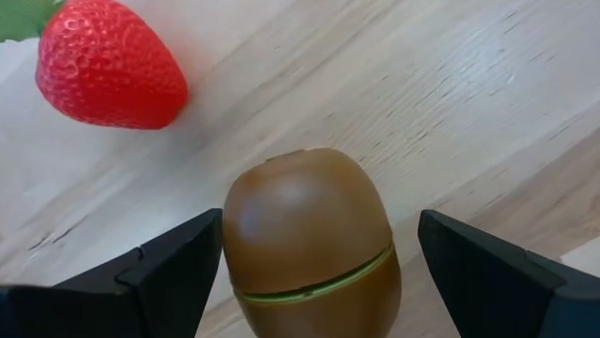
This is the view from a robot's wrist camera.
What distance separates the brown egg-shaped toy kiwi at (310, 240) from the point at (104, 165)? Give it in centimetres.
roughly 9.1 centimeters
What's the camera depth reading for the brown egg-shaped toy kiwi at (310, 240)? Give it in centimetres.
roughly 8.4 centimeters
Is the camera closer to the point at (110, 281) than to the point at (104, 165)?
yes
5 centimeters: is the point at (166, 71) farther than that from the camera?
yes
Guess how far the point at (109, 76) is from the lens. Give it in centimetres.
roughly 8.6 centimeters
